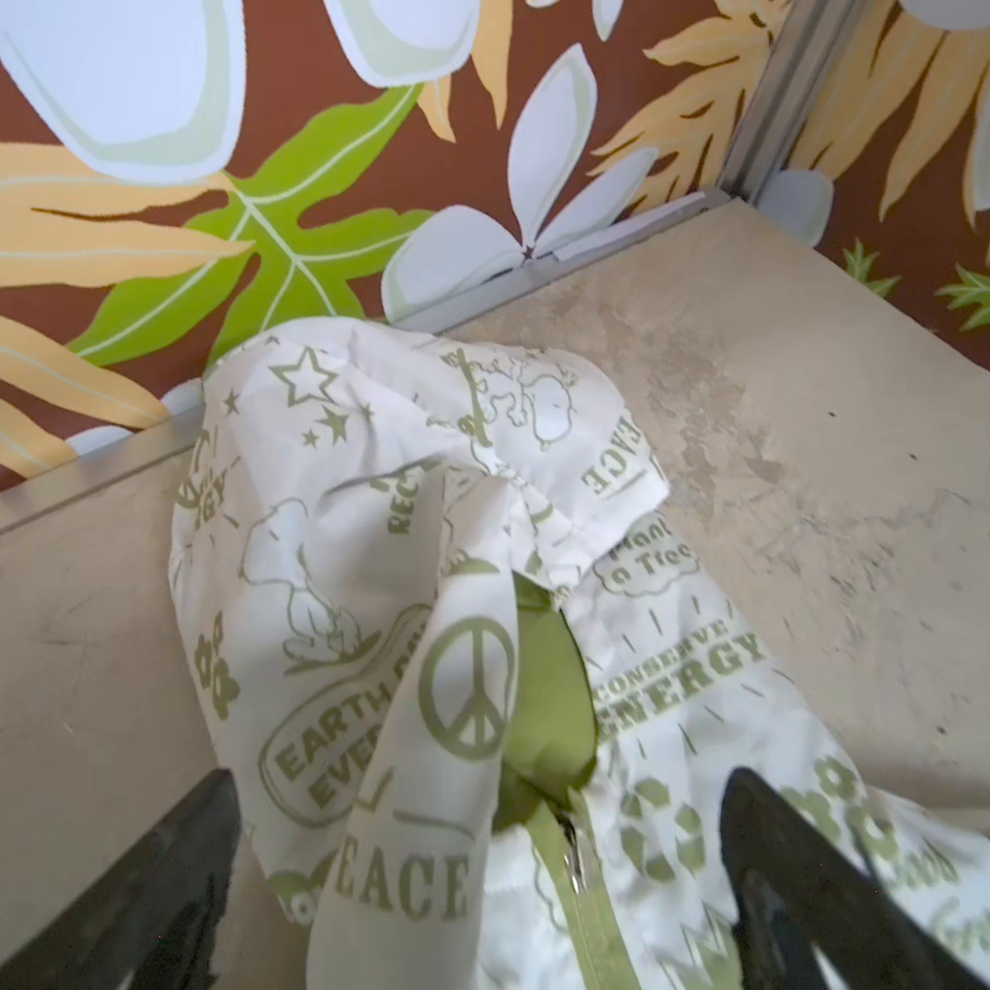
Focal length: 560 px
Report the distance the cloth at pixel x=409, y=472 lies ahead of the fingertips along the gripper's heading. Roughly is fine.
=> About 0.12 meters, forward only.
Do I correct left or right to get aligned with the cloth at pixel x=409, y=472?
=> Hmm, left.
